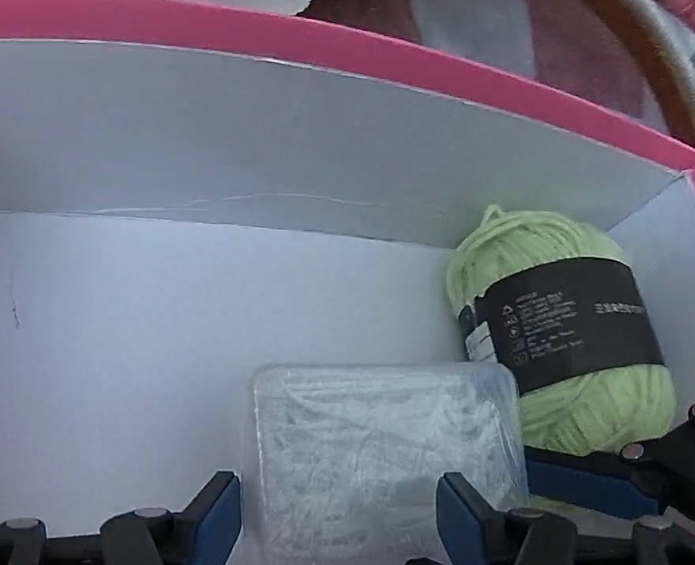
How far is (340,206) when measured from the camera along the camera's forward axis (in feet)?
0.746

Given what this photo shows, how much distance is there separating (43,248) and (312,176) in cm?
10.4

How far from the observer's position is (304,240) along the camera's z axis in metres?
0.243

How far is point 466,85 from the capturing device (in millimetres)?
168

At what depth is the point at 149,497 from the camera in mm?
181

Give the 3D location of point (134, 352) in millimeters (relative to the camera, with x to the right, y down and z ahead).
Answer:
(-76, 24, 200)

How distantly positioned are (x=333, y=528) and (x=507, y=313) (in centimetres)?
10.2

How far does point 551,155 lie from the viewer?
0.200 meters

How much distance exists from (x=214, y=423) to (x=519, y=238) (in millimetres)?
129

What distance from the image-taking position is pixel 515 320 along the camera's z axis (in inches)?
8.01

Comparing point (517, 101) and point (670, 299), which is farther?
point (670, 299)

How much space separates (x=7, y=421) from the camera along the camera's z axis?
17.2cm

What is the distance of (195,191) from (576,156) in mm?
139

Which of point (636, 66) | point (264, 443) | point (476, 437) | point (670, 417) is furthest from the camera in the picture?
point (636, 66)

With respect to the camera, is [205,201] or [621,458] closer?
[621,458]

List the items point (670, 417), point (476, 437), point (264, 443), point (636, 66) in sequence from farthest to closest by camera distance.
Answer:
1. point (636, 66)
2. point (670, 417)
3. point (476, 437)
4. point (264, 443)

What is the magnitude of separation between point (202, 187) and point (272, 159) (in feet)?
0.098

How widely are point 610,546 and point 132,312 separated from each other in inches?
6.84

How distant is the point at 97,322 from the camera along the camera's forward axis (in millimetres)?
198

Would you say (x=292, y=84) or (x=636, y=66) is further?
(x=636, y=66)

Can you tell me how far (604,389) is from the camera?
0.603 feet

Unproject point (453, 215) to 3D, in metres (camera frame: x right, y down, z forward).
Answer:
(0.043, -0.028, 0.238)

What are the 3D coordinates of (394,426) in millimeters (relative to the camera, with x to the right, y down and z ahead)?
(13, 40, 161)
